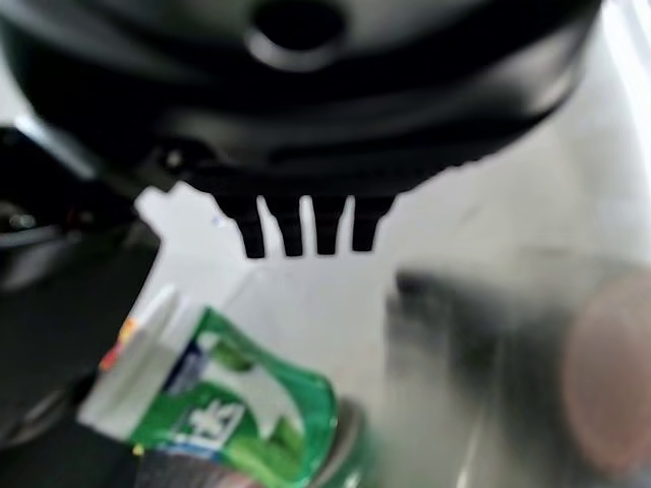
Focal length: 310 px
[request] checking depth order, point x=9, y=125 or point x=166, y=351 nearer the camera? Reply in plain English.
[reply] It looks like point x=9, y=125 is nearer.
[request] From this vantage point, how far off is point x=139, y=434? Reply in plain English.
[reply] The camera is 10.1cm from point x=139, y=434.
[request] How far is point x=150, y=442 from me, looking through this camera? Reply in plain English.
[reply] That's 10.3cm.
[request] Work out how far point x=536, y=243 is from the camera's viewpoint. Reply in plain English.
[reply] It's 11.6cm away.
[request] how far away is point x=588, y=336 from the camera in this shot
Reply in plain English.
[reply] Close to 9.5cm.
